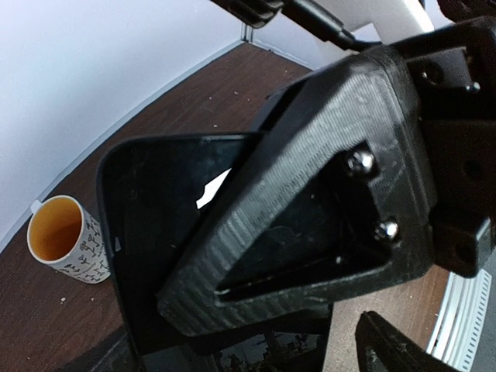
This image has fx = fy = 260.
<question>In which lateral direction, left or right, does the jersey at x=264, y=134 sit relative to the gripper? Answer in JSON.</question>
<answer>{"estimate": null}</answer>
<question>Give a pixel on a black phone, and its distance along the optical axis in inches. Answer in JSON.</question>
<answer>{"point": [147, 232], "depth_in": 2.5}</answer>
